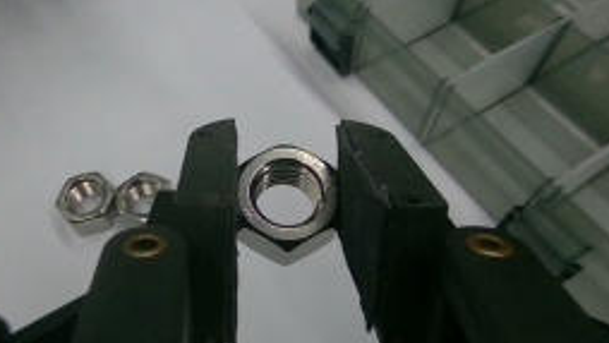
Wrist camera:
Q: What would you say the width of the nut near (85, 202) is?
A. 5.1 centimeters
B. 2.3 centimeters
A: B.
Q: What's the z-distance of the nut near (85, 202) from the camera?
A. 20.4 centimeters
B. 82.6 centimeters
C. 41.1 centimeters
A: A.
